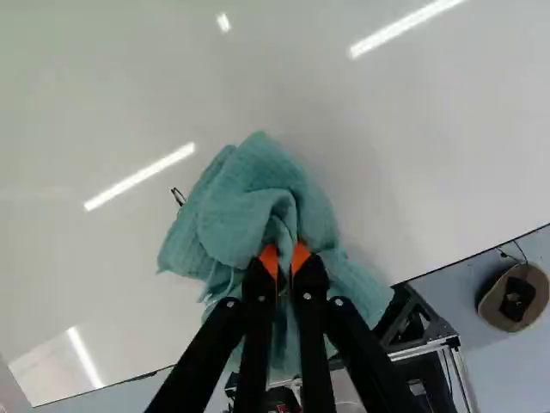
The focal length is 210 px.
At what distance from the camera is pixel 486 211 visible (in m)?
0.18

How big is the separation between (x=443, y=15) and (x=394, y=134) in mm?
104

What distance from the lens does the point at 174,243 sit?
190mm

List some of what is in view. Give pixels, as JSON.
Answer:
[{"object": "green towel", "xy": [258, 176]}]

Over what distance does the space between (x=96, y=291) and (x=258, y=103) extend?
30.8 centimetres

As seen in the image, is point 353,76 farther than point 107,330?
No

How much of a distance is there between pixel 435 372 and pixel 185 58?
0.72 metres

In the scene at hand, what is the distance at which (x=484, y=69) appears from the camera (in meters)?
0.16

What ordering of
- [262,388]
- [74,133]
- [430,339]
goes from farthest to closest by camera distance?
[430,339], [74,133], [262,388]

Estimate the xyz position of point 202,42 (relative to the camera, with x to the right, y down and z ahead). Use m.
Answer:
(-0.079, -0.169, 0.200)

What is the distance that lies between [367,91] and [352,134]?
0.126ft

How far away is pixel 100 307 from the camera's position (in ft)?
0.87

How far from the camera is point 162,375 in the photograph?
1.29 meters

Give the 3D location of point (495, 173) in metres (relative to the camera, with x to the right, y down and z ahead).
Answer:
(0.184, -0.035, 0.172)

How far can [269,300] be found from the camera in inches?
4.80

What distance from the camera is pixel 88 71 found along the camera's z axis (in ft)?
0.74

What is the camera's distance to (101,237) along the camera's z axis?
25.0cm
